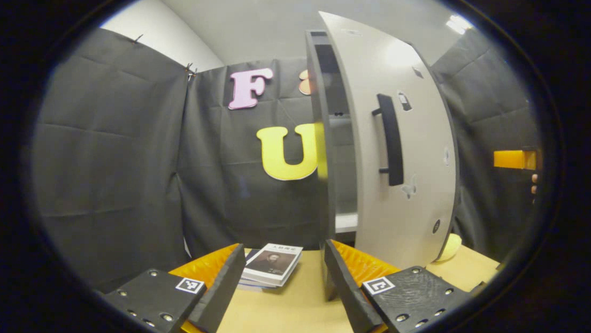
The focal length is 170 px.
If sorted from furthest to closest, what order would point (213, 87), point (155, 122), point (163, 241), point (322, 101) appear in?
1. point (213, 87)
2. point (155, 122)
3. point (163, 241)
4. point (322, 101)

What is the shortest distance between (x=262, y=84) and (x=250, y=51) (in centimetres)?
209.8

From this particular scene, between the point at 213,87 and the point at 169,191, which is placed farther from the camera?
the point at 213,87

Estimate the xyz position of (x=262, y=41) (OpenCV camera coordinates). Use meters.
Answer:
(-0.476, -2.271, 2.001)

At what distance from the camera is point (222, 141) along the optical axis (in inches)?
37.89

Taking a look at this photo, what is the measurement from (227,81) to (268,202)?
98.3cm

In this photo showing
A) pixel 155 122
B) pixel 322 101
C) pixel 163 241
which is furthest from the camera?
pixel 155 122

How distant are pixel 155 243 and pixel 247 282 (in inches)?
23.22

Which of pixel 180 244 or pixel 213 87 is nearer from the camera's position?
pixel 180 244

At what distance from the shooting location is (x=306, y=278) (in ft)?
1.893

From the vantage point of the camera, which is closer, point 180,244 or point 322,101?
point 322,101

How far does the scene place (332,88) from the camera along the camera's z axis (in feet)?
2.279

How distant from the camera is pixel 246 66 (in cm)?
102.8

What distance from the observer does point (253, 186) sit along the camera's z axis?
93.3cm

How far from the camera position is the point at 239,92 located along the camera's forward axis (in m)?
0.994

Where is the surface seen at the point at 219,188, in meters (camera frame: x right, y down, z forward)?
(-0.448, 0.149, 0.935)

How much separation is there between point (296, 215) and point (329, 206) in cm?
57.2

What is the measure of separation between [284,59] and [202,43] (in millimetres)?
1875

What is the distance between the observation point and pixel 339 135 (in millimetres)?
672

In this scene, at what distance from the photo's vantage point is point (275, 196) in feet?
3.022

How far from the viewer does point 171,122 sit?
0.881 meters

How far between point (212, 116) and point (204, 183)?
19.62 inches

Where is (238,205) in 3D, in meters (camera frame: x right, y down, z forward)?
(-0.329, 0.262, 0.929)
